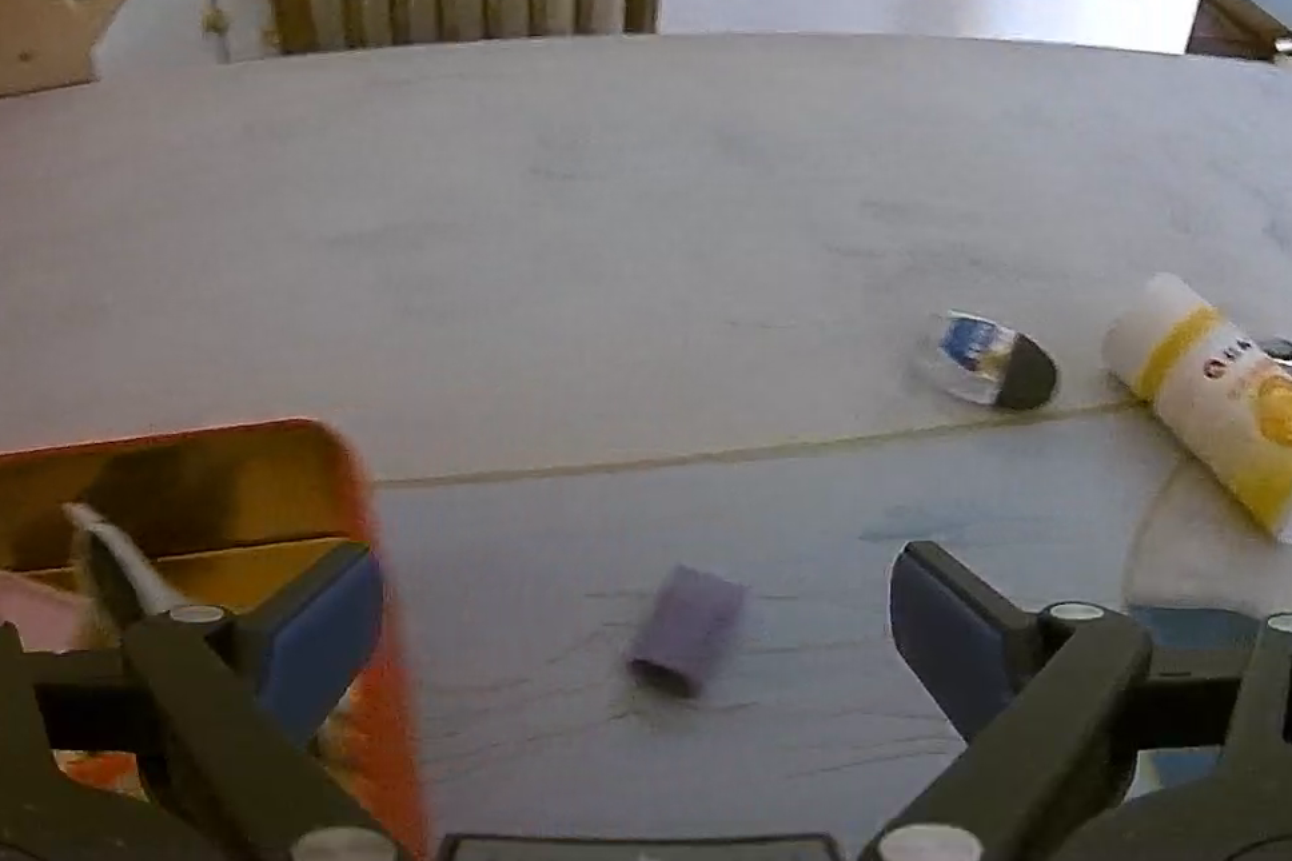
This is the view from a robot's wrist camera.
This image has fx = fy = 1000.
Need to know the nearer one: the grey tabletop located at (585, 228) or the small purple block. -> small purple block
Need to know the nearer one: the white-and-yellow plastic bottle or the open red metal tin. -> open red metal tin
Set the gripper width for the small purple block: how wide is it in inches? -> 1
